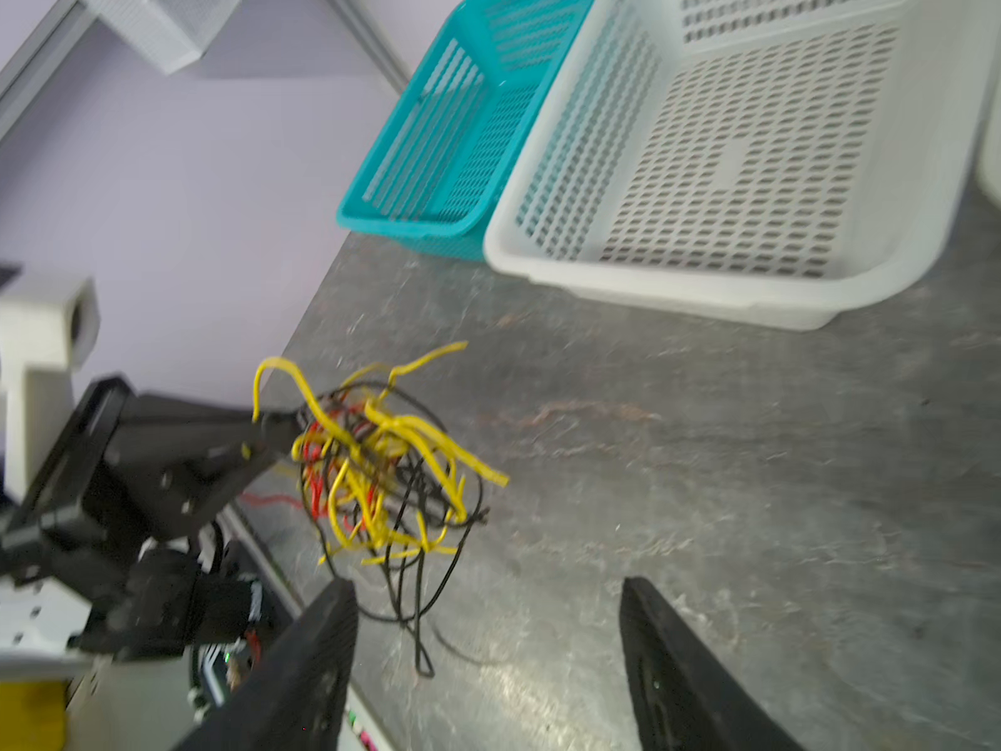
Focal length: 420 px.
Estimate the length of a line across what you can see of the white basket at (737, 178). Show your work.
True size: about 27.5 cm
Edge pixels: (542, 110), (965, 175)
Size in the image = sqrt((965 - 542)^2 + (175 - 110)^2) = 428 px
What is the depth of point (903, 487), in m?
0.230
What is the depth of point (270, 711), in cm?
6.2
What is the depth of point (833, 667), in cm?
21.9
